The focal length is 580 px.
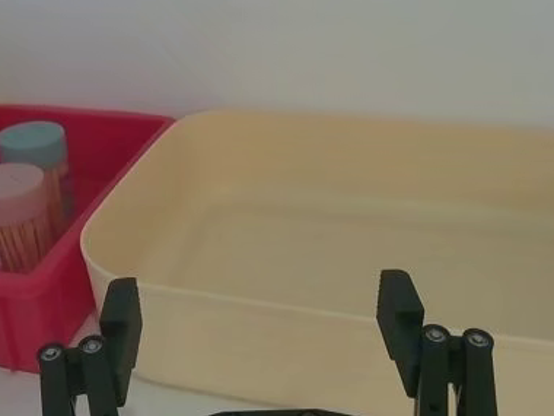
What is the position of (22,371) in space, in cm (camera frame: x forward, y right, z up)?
(33.8, -15.2, -9.7)

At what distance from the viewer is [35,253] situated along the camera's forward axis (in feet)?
1.25

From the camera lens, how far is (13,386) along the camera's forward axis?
32.7cm

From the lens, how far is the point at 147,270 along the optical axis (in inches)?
15.91

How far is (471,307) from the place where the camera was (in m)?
0.37

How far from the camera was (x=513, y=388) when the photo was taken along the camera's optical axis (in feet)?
0.90

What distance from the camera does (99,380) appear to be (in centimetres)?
13.8

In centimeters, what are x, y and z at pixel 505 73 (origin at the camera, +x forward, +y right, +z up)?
(43.6, 17.1, 10.1)

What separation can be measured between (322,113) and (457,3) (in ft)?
0.43

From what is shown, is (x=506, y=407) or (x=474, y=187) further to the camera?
(x=474, y=187)

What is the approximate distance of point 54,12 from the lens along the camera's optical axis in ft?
1.61

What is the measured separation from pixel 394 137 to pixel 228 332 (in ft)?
0.81

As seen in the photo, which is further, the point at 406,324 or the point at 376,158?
the point at 376,158

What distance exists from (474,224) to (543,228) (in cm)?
4.8

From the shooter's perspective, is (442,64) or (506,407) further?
(442,64)

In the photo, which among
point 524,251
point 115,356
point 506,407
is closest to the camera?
point 115,356

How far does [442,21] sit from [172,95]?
236mm

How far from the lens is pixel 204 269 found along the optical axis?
422 millimetres

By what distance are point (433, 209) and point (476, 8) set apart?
157mm

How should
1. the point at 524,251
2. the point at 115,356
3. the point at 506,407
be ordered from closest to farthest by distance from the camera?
1. the point at 115,356
2. the point at 506,407
3. the point at 524,251

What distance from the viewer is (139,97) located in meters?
0.52

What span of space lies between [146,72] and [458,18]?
264mm

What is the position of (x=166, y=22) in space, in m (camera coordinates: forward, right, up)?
(0.474, -0.094, 0.158)
